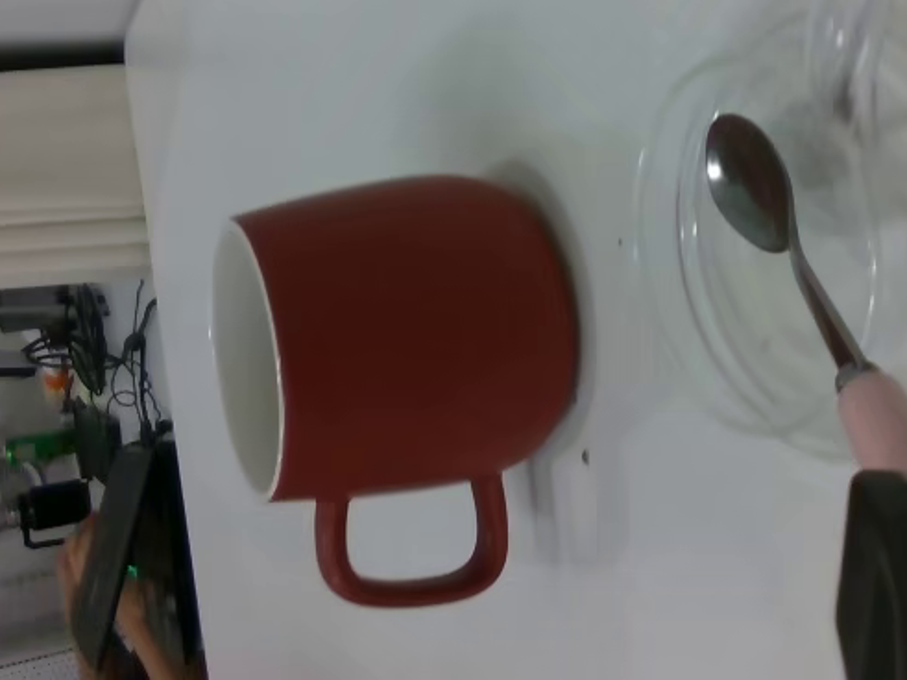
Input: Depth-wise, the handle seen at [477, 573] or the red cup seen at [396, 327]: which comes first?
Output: red cup
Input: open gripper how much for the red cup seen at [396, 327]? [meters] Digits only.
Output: 0.106
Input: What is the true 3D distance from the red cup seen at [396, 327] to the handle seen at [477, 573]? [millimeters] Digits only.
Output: 90
